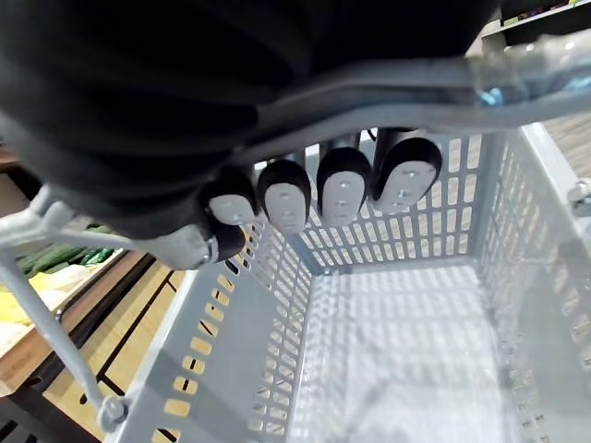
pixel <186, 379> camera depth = 19.1 centimeters
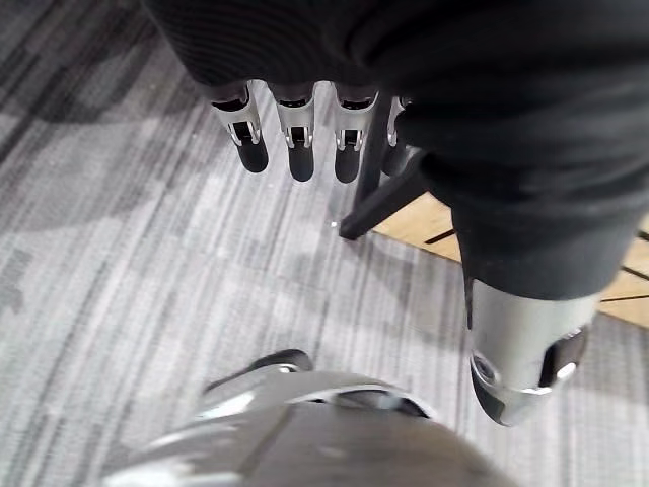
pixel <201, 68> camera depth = 8.2 centimeters
